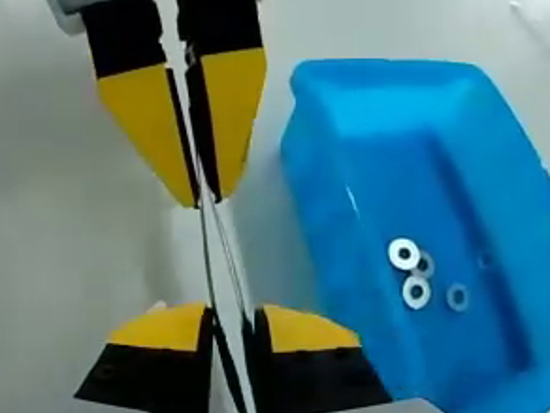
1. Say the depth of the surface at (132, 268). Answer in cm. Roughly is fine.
The surface at (132, 268) sits about 15 centimetres away.
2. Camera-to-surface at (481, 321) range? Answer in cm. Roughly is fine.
Roughly 18 centimetres from the viewpoint.
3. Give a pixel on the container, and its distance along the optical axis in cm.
(385, 74), 17 centimetres
